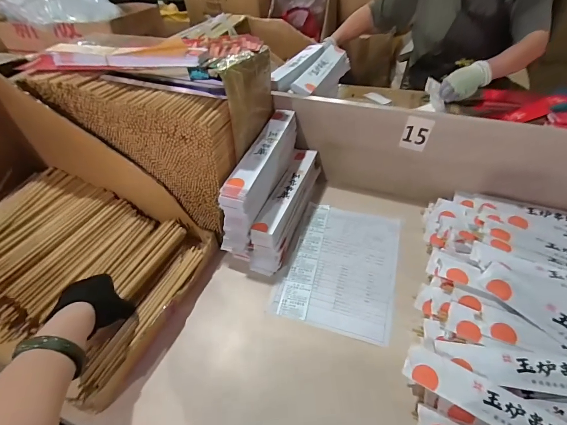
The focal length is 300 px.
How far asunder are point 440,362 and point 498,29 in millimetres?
1072

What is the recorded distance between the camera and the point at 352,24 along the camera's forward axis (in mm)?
1088

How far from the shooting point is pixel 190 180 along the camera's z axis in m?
0.545

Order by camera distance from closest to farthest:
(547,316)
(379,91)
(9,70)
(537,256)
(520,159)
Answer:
1. (547,316)
2. (537,256)
3. (9,70)
4. (520,159)
5. (379,91)

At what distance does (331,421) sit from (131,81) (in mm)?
626

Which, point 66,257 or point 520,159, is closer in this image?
point 66,257

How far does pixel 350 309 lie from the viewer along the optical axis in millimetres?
511

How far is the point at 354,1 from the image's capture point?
1450 millimetres

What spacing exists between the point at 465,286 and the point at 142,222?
0.583m

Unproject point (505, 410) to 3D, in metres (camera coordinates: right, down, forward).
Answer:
(0.260, 0.232, 0.355)

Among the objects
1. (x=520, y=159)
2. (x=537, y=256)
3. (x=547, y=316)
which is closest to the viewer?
(x=547, y=316)

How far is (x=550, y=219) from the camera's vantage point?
57.2cm

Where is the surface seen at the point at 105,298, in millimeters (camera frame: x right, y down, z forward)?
(-274, 133, 468)

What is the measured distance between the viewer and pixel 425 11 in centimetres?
105.7

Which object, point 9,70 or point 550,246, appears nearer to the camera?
point 550,246

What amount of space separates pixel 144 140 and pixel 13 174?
1.055ft

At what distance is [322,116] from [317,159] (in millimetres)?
100

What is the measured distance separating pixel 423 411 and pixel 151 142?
572 mm

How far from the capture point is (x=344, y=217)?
2.207ft

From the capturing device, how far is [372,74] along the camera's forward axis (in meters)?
1.603

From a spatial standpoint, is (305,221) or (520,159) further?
(520,159)

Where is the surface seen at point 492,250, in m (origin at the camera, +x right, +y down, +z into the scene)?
(0.339, 0.062, 0.492)

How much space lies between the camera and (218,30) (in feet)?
3.037
